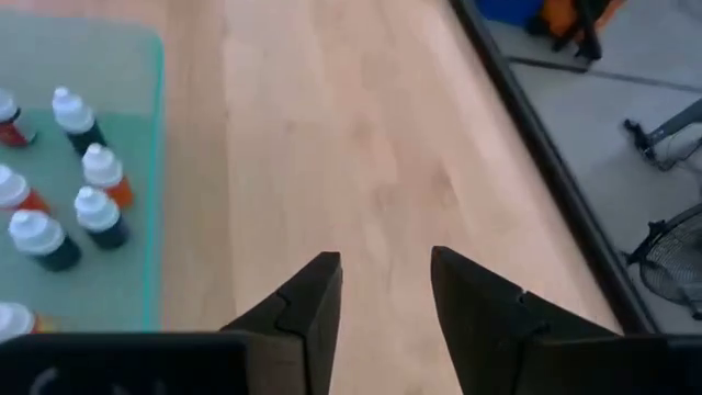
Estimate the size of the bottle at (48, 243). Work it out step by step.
Real size ≈ 4.2 cm
Edge pixels: (11, 217), (77, 263)
Apparent size = sqrt((77 - 11)^2 + (263 - 217)^2) = 80 px
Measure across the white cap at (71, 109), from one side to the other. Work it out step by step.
Real size ≈ 1.9 cm
Edge pixels: (58, 123), (81, 100)
Apparent size = sqrt((81 - 58)^2 + (123 - 100)^2) = 33 px
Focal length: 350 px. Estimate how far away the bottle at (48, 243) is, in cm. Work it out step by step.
Depth = focal length * real size / apparent size = 350 * 4.2 / 80 = 18.4 cm
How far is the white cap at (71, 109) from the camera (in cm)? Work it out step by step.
Depth = focal length * real size / apparent size = 350 * 1.9 / 33 = 20.2 cm
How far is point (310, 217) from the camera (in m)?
0.260
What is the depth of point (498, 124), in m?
0.384
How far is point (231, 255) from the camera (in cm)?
22.8
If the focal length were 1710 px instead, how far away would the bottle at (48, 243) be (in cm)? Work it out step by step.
Depth = focal length * real size / apparent size = 1710 * 4.2 / 80 = 89.8 cm
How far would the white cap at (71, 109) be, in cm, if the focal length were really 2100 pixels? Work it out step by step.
Depth = focal length * real size / apparent size = 2100 * 1.9 / 33 = 120.9 cm
